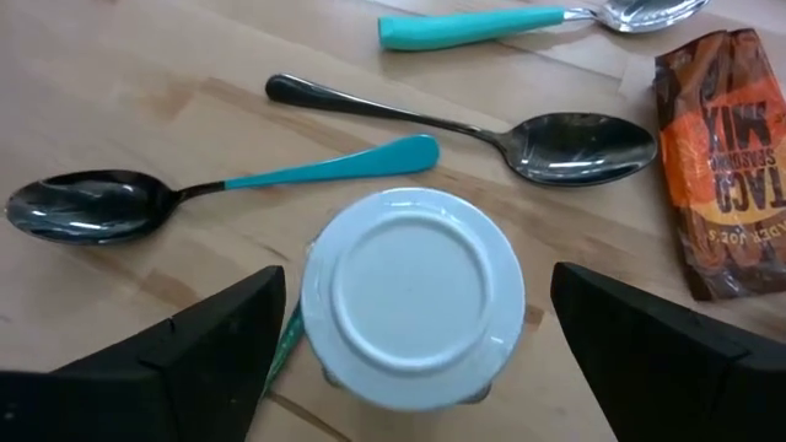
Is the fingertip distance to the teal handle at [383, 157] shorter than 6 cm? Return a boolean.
False
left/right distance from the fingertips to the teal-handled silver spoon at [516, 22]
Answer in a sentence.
Measured left/right from the fingertips, the teal-handled silver spoon at [516, 22] sits 6.2 cm to the right.
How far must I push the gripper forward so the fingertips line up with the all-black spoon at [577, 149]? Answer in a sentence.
The forward distance from the fingertips along the approach axis to the all-black spoon at [577, 149] is 8.8 cm.
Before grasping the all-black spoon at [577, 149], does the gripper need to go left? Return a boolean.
False
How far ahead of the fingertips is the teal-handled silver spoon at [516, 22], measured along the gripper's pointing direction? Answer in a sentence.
The gripper's remaining advance to be level with the teal-handled silver spoon at [516, 22] is 16.2 cm.
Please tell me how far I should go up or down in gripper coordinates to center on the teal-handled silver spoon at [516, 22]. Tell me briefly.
The gripper should go 8.1 cm up.
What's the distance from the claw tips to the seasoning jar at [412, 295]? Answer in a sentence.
The seasoning jar at [412, 295] lies roughly 3.2 cm from the fingertips.
